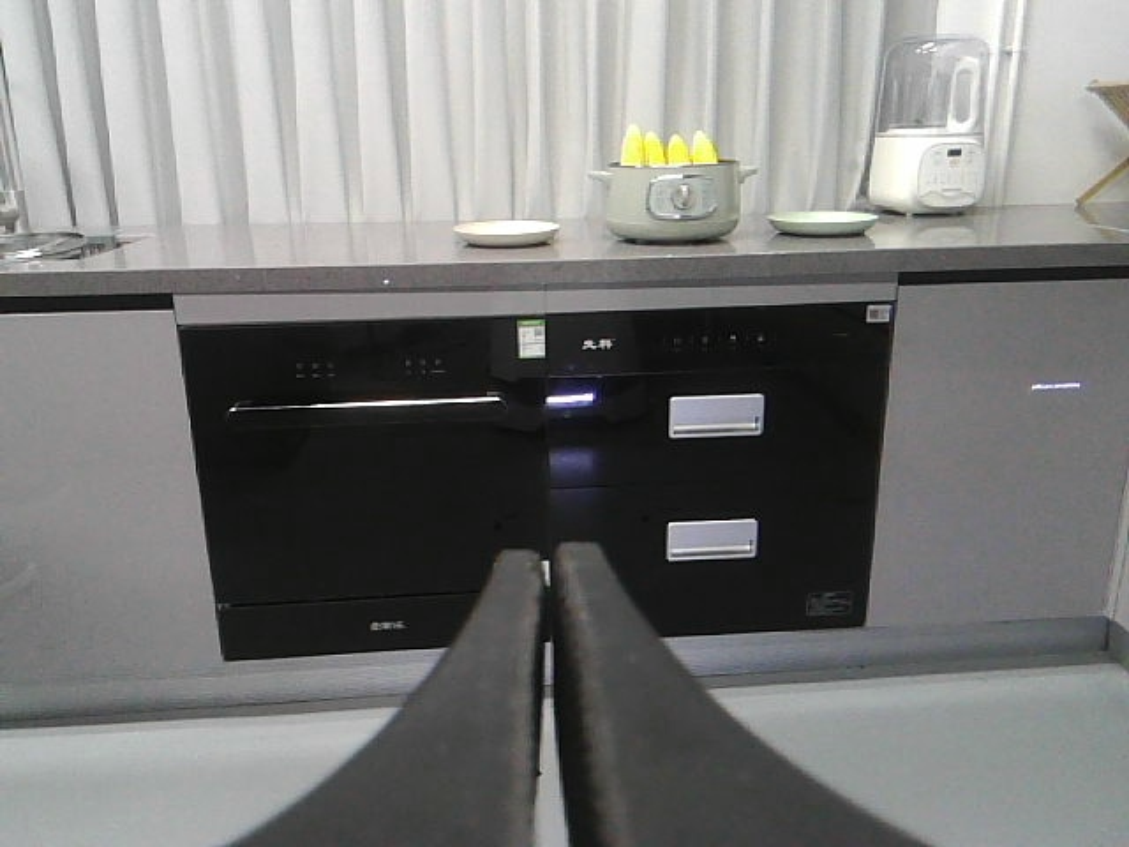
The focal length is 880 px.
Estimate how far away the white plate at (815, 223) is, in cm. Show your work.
True span ~ 17.3 cm
Opposite edges: (771, 223), (874, 223)
Span in the image = 874 - 771 = 103 px
Depth = focal length * true span / span in the image = 880 * 17.3 / 103 = 147.8 cm
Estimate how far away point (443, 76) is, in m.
1.92
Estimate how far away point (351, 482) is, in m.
1.48
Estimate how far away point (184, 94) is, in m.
1.89
